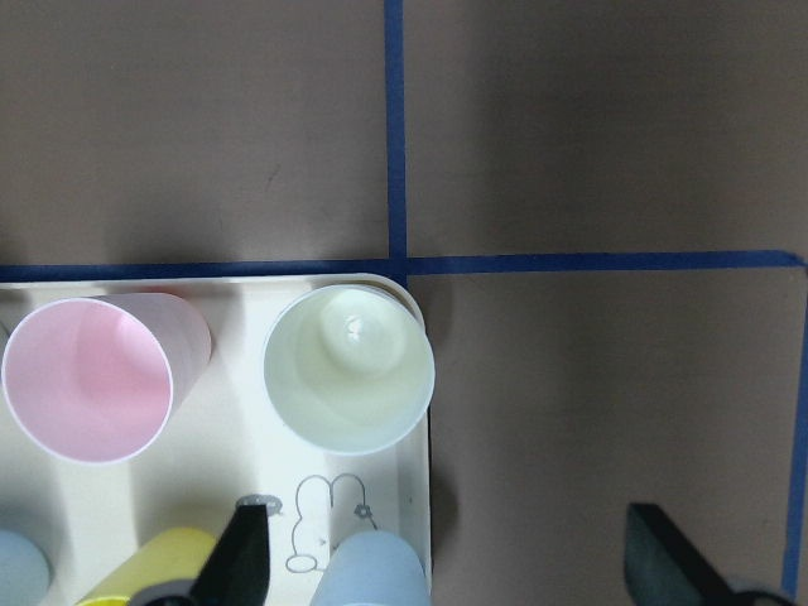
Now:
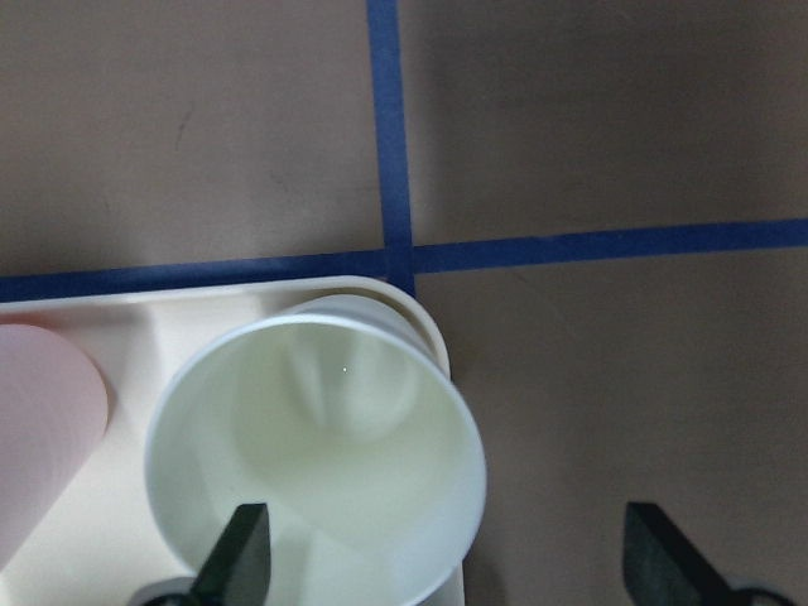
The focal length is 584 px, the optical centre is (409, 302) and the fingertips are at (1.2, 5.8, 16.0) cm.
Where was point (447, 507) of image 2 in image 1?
[412, 404]
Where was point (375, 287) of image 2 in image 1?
[383, 281]
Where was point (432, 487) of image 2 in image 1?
[406, 397]
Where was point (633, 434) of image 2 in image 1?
[543, 386]
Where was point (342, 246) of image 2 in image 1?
[363, 256]
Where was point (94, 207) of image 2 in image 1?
[212, 224]
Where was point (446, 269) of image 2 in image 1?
[427, 273]
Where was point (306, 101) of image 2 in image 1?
[346, 167]
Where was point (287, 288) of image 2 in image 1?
[329, 279]
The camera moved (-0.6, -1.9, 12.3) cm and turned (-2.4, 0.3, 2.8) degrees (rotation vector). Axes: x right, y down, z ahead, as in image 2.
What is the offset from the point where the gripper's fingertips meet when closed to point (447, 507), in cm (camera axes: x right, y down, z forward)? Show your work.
Same point in image 1: (412, 404)
Lens distortion: small
Without the rotation = (412, 404) rotated by (2.4, -0.3, -2.8) degrees = (413, 379)
Parallax in y = 379 - 507 = -128 px
Pixels from centre = 379 - 302 = 77 px
Depth = (focal length · move down - pixels from centre · move ahead) / parallax = (584 · (-1.9) - 77 · 12.3) / (-128) = (-1109.6 - 947.1) / (-128) = -2056.7 / (-128) = 16.1 cm
Right of the camera = (x - centre x) · depth / focal length = (447 - 409) · 16.1 / 584 = 1.0 cm
Down from the camera = (y - centre y) · depth / focal length = (507 - 302) · 16.1 / 584 = 5.7 cm
Offset = (right, down, depth) - fingertips = (1.0, 5.7, 16.1) - (1.2, 5.8, 16.0) = (-0.2, -0.1, 0.1) cm
Would closing now pinch that exact spot? yes
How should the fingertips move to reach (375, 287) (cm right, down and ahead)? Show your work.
Same point in image 1: (383, 281)
Lens distortion: small
Without the rotation = (383, 281) rotated by (2.4, -0.3, -2.8) degrees = (378, 258)
Parallax in y = 258 - 287 = -29 px
Pixels from centre = 258 - 302 = -44 px
Depth = (focal length · move down - pixels from centre · move ahead) / parallax = (584 · (-1.9) - (-44) · 12.3) / (-29) = (-1109.6 - (-541.2)) / (-29) = -568.4 / (-29) = 19.6 cm
Right of the camera = (x - centre x) · depth / focal length = (375 - 409) · 19.6 / 584 = -1.1 cm
Down from the camera = (y - centre y) · depth / focal length = (287 - 302) · 19.6 / 584 = -0.5 cm
Offset = (right, down, depth) - fingertips = (-1.1, -0.5, 19.6) - (1.2, 5.8, 16.0) = (-2.3, -6.3, 3.6) cm
Would closing now pinch that exact spot? no
